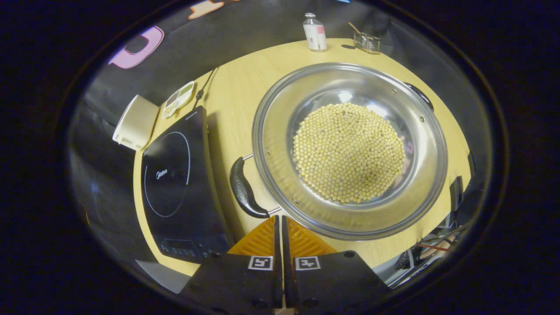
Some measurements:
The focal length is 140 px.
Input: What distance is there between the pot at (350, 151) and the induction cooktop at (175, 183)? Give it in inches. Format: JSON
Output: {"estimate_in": 12.2}
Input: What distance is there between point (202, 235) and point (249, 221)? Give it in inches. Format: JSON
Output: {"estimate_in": 3.3}
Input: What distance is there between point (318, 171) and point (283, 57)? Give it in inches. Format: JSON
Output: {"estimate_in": 16.4}
